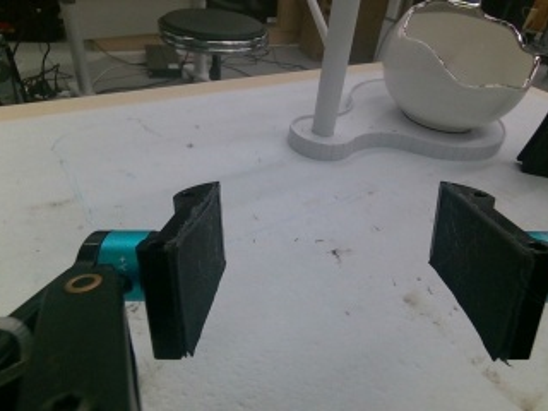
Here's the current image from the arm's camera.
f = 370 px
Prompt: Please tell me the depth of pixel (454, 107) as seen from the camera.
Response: roughly 32 cm

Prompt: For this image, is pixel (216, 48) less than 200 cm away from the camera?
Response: yes

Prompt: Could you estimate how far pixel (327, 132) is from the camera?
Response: roughly 32 cm

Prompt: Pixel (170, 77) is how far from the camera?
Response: roughly 211 cm

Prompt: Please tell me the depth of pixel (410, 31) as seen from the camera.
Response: roughly 35 cm

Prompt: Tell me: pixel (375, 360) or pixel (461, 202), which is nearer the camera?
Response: pixel (461, 202)

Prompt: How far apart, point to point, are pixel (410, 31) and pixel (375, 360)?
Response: roughly 31 cm

